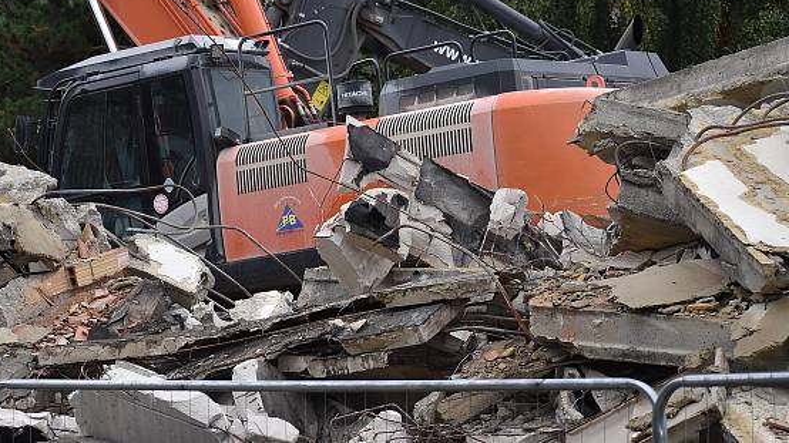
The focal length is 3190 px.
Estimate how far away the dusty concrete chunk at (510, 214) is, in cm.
1892.2
